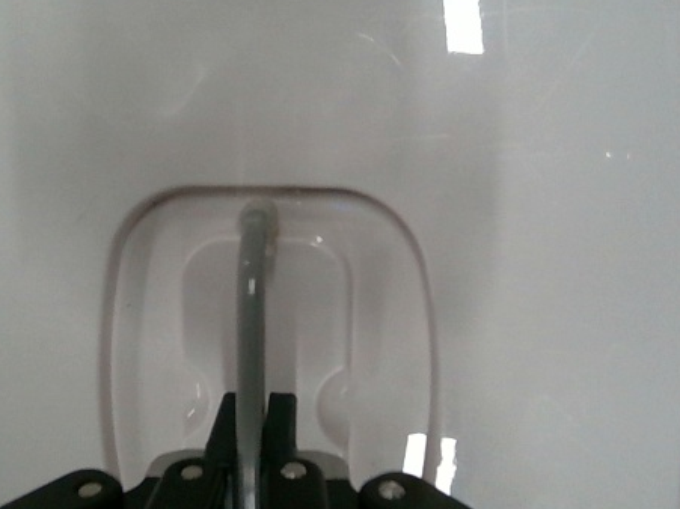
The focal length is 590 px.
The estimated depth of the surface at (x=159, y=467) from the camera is 174 mm.
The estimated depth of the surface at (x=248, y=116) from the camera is 152 mm.
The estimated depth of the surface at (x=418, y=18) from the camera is 148 mm.
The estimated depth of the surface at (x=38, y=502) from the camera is 105 mm.
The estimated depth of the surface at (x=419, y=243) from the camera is 159 mm.
